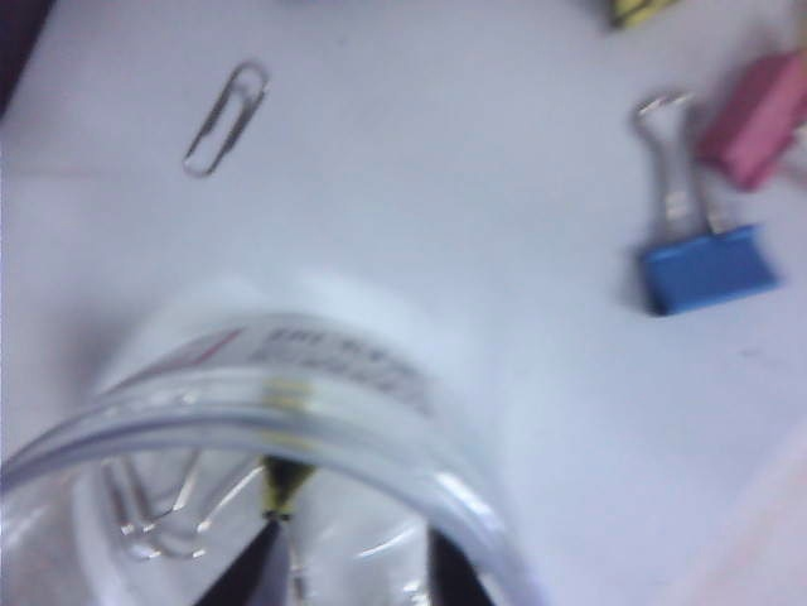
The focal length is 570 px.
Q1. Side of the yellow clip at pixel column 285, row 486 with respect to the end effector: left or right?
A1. left

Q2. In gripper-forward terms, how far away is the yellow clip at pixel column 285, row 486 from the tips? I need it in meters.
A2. 0.034

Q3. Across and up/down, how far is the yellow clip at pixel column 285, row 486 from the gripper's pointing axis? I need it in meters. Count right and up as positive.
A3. -0.022, -0.025

